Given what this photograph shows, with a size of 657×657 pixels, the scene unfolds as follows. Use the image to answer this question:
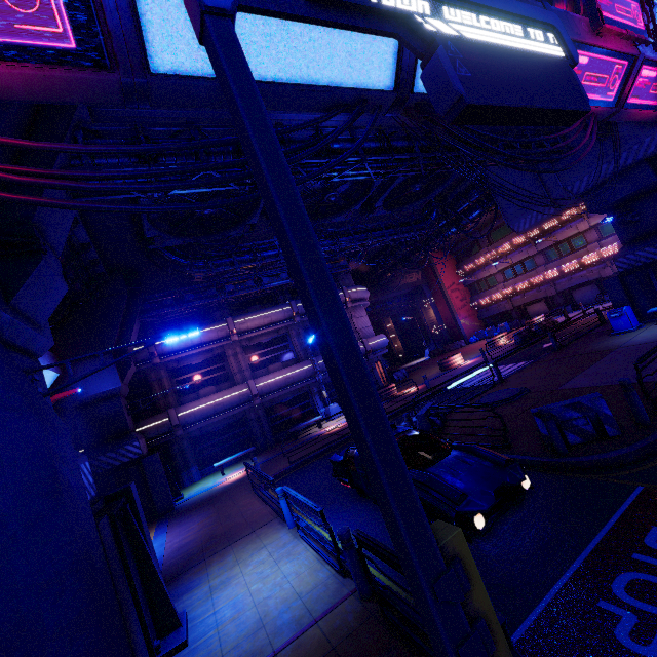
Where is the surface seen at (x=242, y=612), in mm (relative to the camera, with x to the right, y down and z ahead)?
(-1604, 5313, 6148)

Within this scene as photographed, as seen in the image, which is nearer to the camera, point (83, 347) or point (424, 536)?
point (424, 536)

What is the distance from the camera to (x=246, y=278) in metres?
21.8

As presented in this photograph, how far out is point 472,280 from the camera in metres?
42.1

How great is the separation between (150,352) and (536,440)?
20.3 m

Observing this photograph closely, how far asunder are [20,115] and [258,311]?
17.9 metres

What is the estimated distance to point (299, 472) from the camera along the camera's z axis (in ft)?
47.5

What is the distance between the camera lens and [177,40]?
462cm

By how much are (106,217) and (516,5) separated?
14.9 meters

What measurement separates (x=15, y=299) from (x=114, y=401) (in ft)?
41.1

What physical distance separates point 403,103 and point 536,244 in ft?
113

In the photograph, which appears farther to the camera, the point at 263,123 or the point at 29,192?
the point at 29,192

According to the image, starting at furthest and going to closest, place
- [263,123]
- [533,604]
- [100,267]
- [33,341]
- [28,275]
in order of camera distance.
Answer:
[100,267] > [33,341] > [28,275] > [533,604] > [263,123]

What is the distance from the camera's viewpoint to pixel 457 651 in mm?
1816

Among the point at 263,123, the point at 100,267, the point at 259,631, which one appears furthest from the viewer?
the point at 100,267

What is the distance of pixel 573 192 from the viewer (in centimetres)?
1764

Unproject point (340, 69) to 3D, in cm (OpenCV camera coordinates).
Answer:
(21, -471, 596)

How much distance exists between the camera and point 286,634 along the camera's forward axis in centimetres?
518

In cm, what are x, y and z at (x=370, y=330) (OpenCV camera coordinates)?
(369, 14, 2912)

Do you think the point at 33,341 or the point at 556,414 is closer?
the point at 33,341

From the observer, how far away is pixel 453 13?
3.62 m

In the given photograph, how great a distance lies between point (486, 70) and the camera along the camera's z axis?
347 centimetres

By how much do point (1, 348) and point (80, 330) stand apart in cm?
1438
